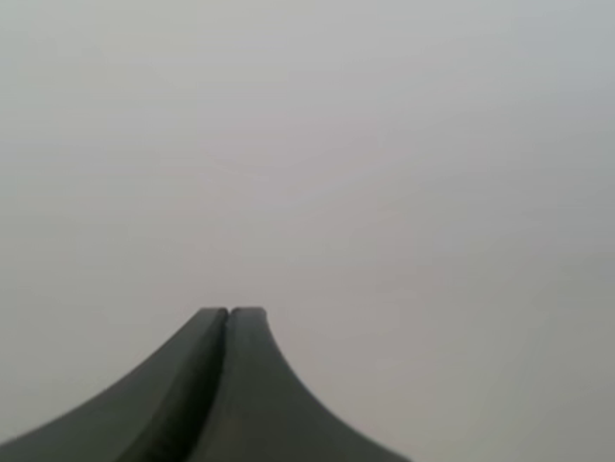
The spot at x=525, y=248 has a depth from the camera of 0.371 m.
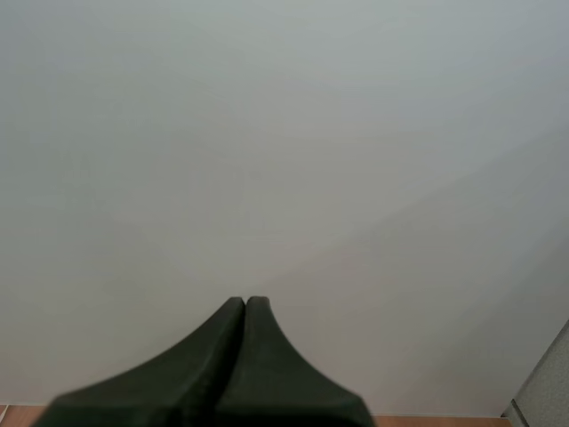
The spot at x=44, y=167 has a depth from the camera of 0.343 m.
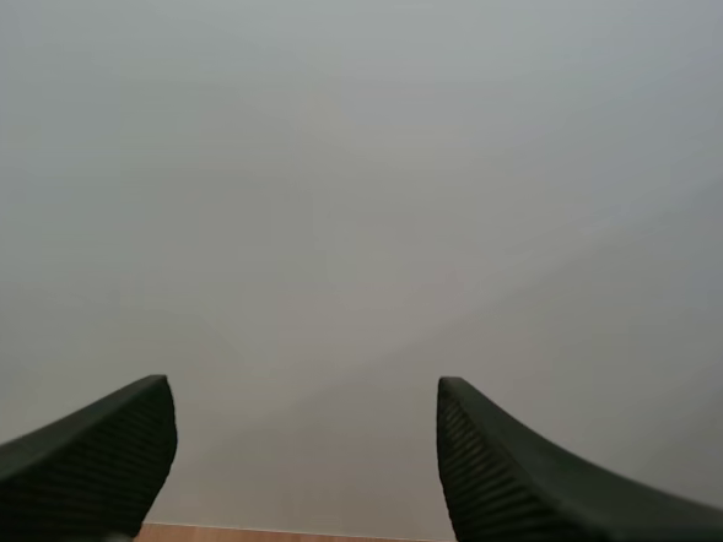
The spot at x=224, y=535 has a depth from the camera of 0.623 m.
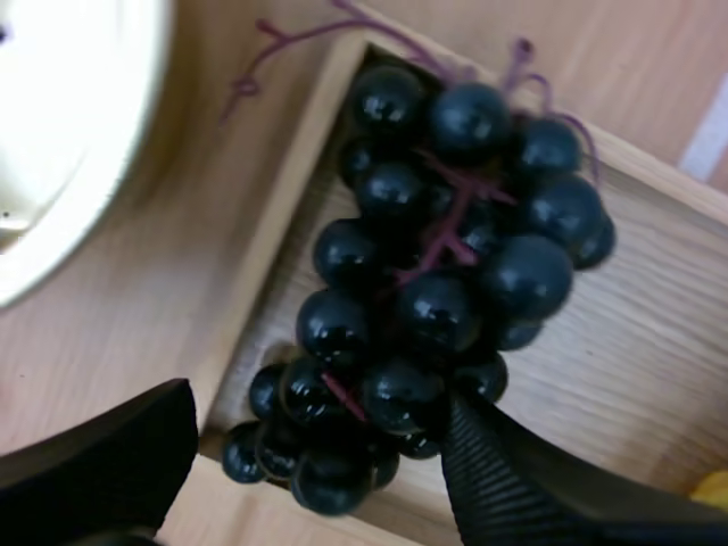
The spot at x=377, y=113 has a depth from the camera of 0.114 m.
